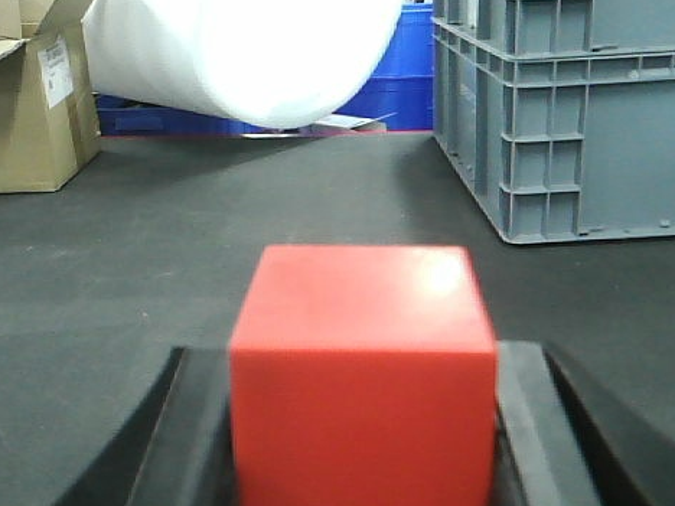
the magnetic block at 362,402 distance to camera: 0.09 metres.
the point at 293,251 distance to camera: 0.11 metres.
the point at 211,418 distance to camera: 0.09 metres.
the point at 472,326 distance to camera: 0.09 metres.
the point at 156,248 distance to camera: 0.92 metres.
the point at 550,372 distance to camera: 0.10 metres.
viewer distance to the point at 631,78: 0.78 metres.
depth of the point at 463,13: 1.07 metres.
